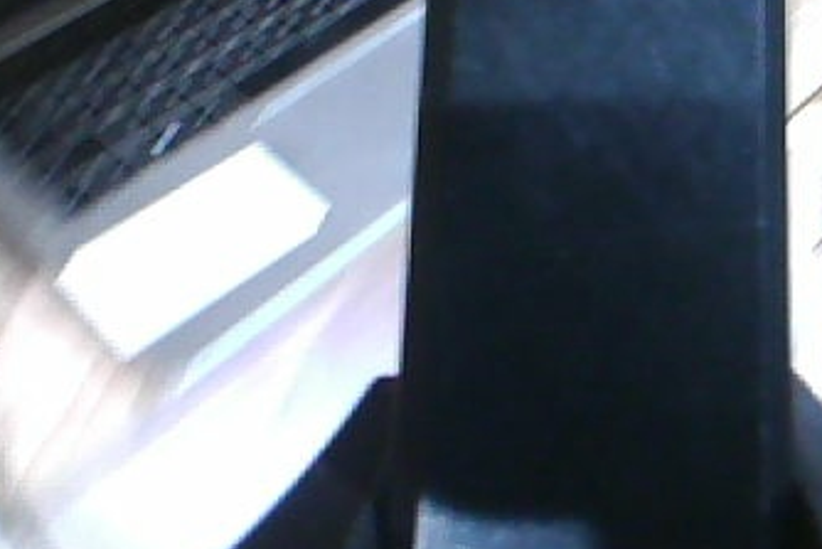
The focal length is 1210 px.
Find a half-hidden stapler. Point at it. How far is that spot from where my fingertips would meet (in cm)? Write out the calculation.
Where the fingertips would meet: at (580, 453), depth ≈ 12.0 cm
Half-hidden stapler: at (601, 208), depth ≈ 9.6 cm
Forward = object depth − fingertip depth = 9.6 − 12.0 = -2.4 cm
Right of the fingertips ≈ 0.2 cm
Down from the fingertips ≈ -2.6 cm
Total distance = √(forward² + right² + down²) = √((-2.4)² + 0.2² + (-2.6)²) = 3.5 cm
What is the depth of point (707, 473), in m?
0.088
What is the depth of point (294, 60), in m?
0.545
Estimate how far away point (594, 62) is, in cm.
10.1
